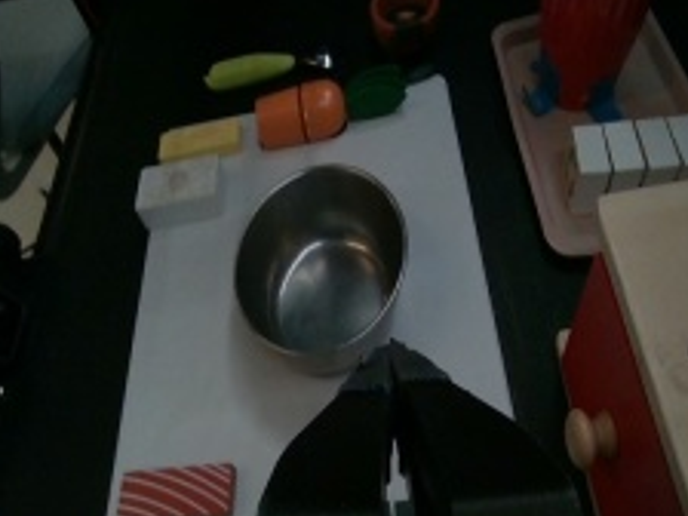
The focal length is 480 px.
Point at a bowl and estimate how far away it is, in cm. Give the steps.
Position in the image: (320, 262)
Endpoints: (241, 247), (396, 286)
Apparent size = √((396 - 241)² + (286 - 247)²) = 160 px
Real size ≈ 11.2 cm
Depth = focal length × real size / apparent size = 480 × 11.2 / 160 = 33.6 cm
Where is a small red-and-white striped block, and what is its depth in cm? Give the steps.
Position in the image: (173, 496)
Endpoints: (119, 498), (236, 490)
Apparent size = √((236 - 119)² + (498 - 490)²) = 117 px
Real size ≈ 7.5 cm
Depth = focal length × real size / apparent size = 480 × 7.5 / 117 = 30.8 cm
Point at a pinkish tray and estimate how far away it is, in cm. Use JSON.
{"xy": [652, 81], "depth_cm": 41.9}
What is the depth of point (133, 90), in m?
0.51
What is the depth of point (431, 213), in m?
0.39
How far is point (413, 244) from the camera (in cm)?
37.9
